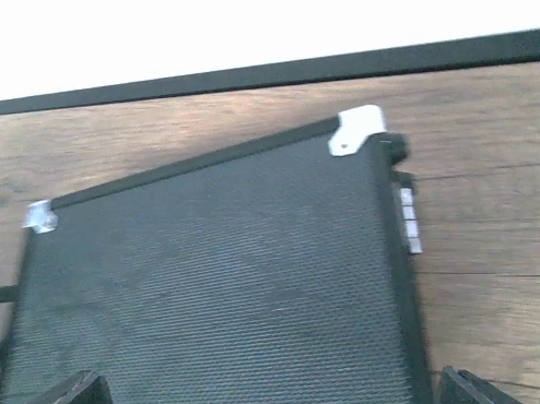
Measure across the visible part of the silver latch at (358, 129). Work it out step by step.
True size ≈ 2.3 cm
Edge pixels: (331, 136), (385, 123)
Size in pixels = sqrt((385 - 331)^2 + (136 - 123)^2) = 56 px
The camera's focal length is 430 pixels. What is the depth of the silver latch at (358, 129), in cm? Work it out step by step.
Depth = focal length * true size / size in pixels = 430 * 2.3 / 56 = 17.7 cm
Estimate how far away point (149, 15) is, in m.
0.297
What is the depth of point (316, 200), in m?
0.177
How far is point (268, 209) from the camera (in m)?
0.184
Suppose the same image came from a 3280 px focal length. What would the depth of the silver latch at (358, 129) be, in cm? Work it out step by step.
Depth = focal length * true size / size in pixels = 3280 * 2.3 / 56 = 134.7 cm
